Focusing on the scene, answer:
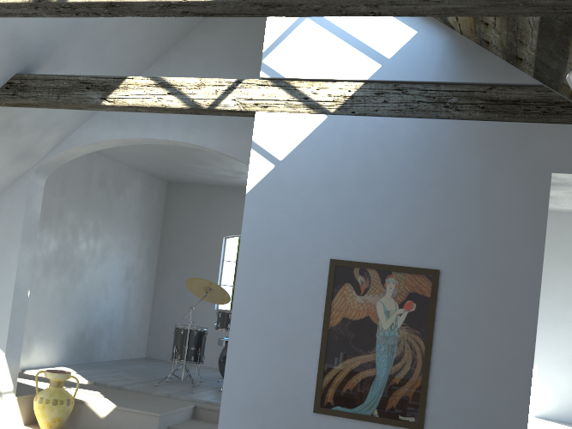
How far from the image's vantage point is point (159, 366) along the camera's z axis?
11342 mm

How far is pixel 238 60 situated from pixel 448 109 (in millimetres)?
2499

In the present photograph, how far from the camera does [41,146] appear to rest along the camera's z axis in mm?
7255

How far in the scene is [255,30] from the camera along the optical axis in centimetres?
700

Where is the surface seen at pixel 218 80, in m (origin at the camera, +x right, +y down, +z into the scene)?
(-0.50, -0.99, 5.65)

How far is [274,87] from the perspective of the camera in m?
5.51

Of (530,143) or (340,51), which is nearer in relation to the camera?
(530,143)

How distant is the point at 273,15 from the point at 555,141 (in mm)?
2254

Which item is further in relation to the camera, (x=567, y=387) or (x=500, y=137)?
(x=567, y=387)

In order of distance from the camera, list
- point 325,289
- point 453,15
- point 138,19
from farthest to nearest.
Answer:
1. point 138,19
2. point 325,289
3. point 453,15

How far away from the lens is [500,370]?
4818mm

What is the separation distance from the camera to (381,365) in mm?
5023

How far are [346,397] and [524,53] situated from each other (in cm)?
245

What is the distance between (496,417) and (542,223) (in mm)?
1258

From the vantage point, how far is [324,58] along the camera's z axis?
17.8 feet

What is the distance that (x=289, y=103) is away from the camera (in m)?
5.47

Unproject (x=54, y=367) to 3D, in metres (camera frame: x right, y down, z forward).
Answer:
(-3.03, 2.00, 9.79)

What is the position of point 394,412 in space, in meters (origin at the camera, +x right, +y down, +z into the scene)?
(0.71, 1.30, 4.96)

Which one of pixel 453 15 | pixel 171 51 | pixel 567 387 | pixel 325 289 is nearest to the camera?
pixel 453 15

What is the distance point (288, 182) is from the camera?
537 centimetres

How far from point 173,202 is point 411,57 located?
7.96m

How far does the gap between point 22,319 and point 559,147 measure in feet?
17.4

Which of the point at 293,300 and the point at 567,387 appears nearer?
the point at 293,300
